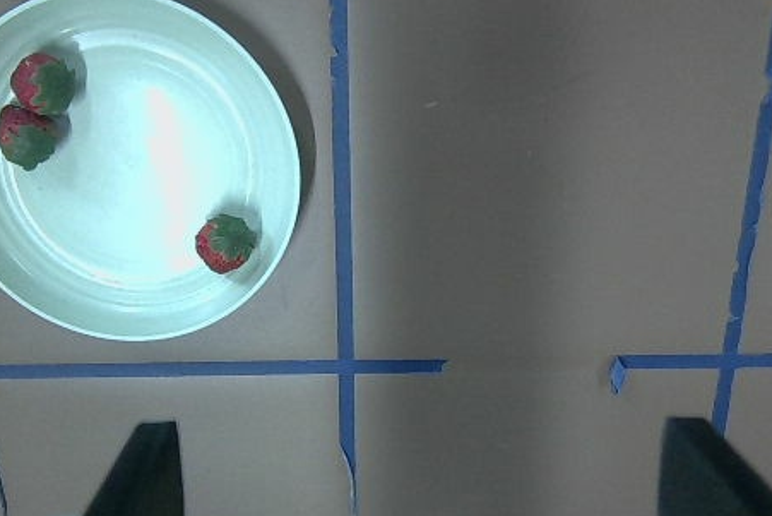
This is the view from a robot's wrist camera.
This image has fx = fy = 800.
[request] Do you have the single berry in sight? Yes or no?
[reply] yes
